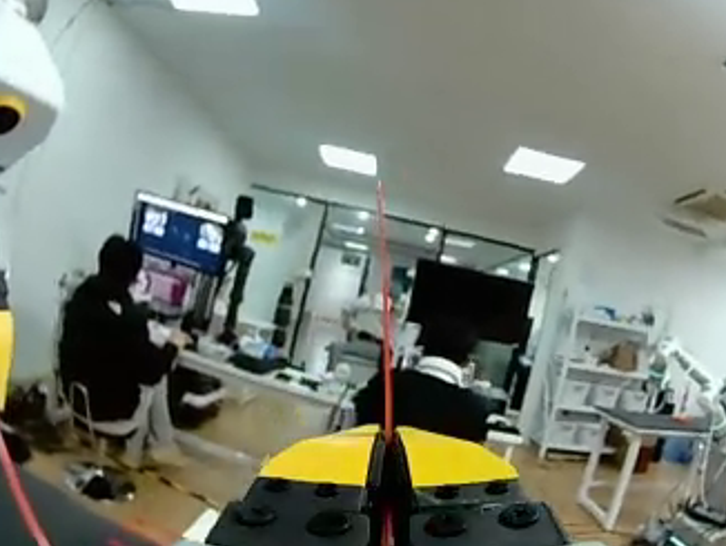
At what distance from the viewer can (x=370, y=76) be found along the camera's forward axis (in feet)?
9.798

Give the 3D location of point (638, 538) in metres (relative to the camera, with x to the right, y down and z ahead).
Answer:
(1.722, 1.776, 2.304)

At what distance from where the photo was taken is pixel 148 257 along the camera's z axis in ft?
8.317

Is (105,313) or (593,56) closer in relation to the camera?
(105,313)

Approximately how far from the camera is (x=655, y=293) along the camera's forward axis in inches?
175.71

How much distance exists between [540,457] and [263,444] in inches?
105.31

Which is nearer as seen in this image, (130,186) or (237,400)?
(130,186)

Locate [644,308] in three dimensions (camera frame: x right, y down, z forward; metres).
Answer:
(3.042, 0.453, 4.452)

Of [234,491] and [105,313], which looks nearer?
[105,313]

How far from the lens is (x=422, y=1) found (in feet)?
6.587

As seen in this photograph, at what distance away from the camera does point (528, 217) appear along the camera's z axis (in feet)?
16.266

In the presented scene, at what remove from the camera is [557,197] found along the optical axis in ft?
14.290

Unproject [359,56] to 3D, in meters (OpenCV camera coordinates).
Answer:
(-0.032, -1.359, 2.750)

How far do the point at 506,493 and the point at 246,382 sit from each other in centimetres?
207.7

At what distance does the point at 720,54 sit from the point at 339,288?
3.942 m

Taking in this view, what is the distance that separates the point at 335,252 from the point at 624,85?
10.824 feet

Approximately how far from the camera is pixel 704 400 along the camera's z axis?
2117 mm

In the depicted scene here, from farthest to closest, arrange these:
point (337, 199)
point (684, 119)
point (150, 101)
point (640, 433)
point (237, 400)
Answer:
point (337, 199) → point (237, 400) → point (150, 101) → point (640, 433) → point (684, 119)

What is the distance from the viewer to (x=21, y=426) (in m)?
1.964

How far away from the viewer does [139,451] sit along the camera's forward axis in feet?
6.881

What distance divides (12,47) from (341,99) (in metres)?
3.565

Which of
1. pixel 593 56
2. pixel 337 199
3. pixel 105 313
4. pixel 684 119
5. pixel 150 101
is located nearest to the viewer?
pixel 105 313

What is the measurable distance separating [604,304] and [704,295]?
52.29 inches
